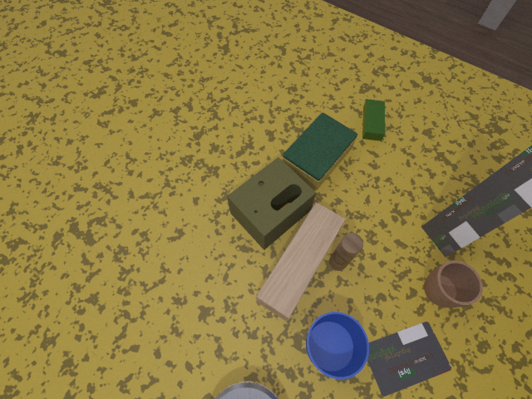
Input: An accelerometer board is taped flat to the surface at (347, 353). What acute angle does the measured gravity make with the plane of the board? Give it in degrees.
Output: 89°
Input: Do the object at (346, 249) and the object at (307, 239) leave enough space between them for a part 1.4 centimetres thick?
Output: no
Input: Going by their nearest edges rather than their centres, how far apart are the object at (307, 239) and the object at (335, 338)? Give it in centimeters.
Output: 2.4 centimetres
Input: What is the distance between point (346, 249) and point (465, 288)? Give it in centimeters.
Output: 16.4 centimetres
